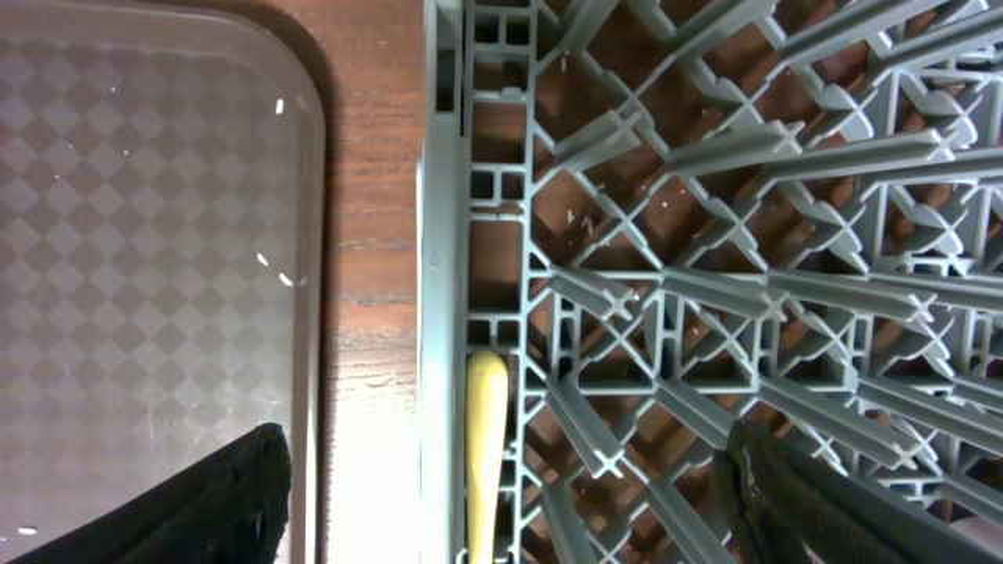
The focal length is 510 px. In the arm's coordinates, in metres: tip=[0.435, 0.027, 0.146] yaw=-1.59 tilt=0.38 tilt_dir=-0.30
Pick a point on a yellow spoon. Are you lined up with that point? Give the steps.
Yellow spoon: pixel (486, 365)
Spot straight below the gripper: (465, 336)
Error right in the picture ≈ 0.009 m
Error up in the picture ≈ -0.010 m
Picture right, in the arm's axes = (cos(yaw), sin(yaw)) = (cos(-1.59), sin(-1.59)) = (-0.019, -1.000)
Picture up, in the arm's axes = (-sin(yaw), cos(yaw)) = (1.000, -0.019)
Move = error right × picture right + error up × picture up = 0.009 × (-0.019, -1.000) + (-0.010) × (1.000, -0.019) = (-0.010, -0.009) m
Goal = tip + move = (0.435, 0.027) + (-0.010, -0.009) = (0.425, 0.018) m
Distance to move = √((-0.010)² + (-0.009)²) = 0.013 m
Lined up (within 0.02 m)? 0.013 < 0.02, so yes
